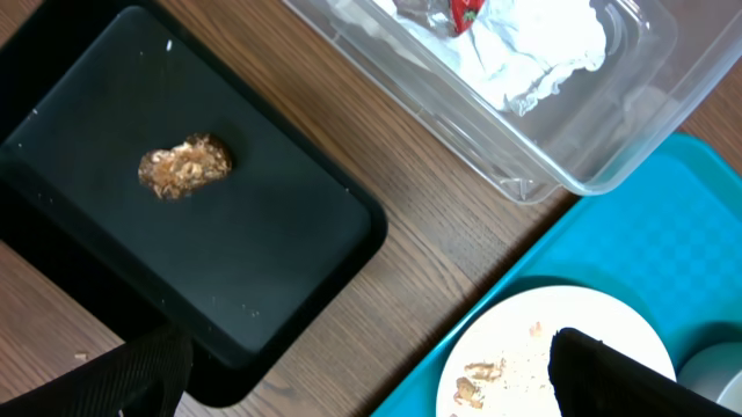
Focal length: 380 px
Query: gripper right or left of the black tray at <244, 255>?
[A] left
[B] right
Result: [B]
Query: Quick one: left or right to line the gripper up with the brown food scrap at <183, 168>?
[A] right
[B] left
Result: [B]
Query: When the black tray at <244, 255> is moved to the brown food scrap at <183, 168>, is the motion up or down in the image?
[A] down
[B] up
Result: [B]
